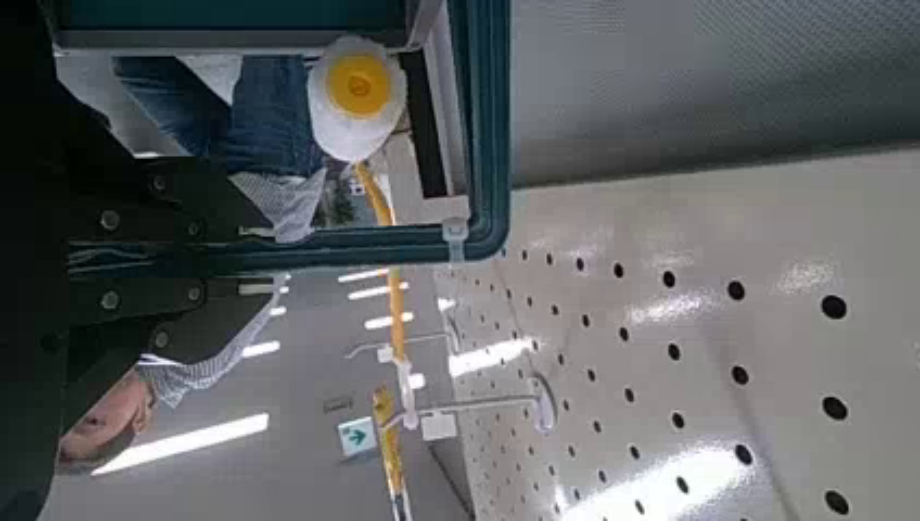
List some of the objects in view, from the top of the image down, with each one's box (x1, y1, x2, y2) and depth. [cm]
- white and yellow egg toy: [308, 37, 408, 163], 20.2 cm
- yellow strap: [356, 163, 406, 360], 26.4 cm
- green exit sign: [338, 417, 378, 458], 331.7 cm

